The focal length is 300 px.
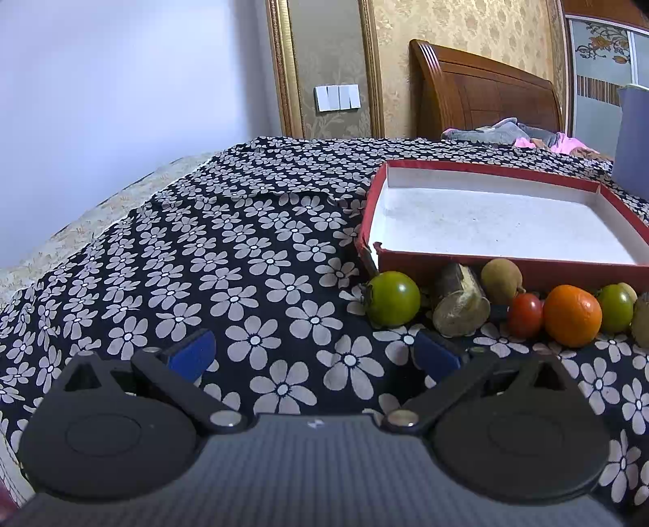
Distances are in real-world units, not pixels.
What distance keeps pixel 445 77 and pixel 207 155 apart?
1043 millimetres

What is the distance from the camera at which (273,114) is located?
2.948 feet

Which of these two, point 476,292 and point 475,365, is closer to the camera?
point 475,365

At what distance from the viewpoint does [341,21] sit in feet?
2.652

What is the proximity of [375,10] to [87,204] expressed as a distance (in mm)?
1216

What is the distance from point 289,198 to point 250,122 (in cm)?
71.1

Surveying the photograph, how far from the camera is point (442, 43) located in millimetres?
1074

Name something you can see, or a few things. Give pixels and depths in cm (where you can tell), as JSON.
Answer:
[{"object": "brown kiwi", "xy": [500, 279], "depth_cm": 15.2}, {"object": "green tomato", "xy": [393, 298], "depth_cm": 16.5}, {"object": "small red tomato", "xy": [525, 316], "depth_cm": 14.3}, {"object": "blue jug", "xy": [632, 138]}]

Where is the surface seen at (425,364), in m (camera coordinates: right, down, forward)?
(0.045, 0.043, 0.113)

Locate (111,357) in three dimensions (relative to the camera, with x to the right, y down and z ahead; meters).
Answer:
(-0.132, 0.065, 0.157)

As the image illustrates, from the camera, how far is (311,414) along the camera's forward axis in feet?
0.405

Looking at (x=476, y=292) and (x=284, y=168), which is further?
(x=284, y=168)

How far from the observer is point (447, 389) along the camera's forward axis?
0.068 meters

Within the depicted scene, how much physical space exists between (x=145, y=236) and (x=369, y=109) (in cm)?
95.1

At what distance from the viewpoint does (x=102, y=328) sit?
0.581 feet

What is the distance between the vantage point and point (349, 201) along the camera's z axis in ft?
1.089

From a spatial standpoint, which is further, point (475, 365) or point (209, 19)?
point (209, 19)

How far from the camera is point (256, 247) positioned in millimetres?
274
